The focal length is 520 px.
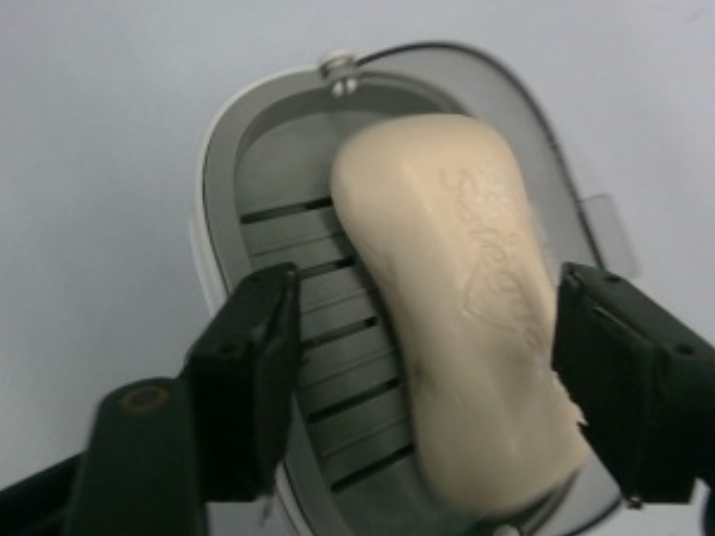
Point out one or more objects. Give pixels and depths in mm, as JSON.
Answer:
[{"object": "grey slatted soap dish", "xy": [275, 167], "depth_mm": 115}]

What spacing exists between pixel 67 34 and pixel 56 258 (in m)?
0.076

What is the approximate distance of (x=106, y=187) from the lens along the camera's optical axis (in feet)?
0.567

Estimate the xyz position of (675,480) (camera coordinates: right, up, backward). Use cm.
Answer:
(4.4, -2.9, -6.9)

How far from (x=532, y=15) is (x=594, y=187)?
6.9 centimetres

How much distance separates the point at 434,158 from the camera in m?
0.116

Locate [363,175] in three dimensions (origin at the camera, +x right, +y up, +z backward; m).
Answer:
(0.002, 0.021, -0.117)

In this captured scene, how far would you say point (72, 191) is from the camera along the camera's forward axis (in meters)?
0.172

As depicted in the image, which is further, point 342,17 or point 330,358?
point 342,17

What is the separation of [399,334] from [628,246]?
0.382 ft

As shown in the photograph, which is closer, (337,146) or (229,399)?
(229,399)

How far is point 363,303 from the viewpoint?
108 millimetres

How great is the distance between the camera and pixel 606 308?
7.8 centimetres

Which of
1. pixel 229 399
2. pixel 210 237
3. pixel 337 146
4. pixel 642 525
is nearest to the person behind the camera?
pixel 229 399

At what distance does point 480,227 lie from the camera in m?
0.114

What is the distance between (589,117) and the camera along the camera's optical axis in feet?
0.616

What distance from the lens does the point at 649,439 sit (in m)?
0.068
